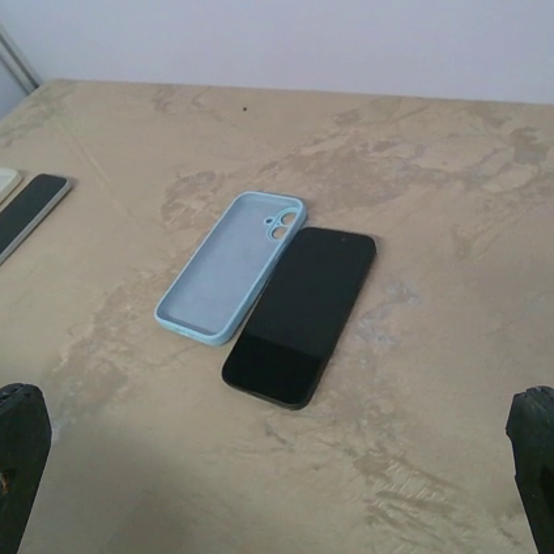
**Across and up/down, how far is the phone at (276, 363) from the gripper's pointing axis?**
Left 2 mm, down 164 mm

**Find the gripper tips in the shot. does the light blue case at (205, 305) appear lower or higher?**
Higher

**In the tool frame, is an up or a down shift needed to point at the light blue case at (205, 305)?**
Down

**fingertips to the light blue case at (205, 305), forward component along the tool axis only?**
About 279 mm

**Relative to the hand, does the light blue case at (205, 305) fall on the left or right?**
Left

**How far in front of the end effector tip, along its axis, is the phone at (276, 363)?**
About 211 mm

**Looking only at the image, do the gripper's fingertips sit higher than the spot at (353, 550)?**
Yes

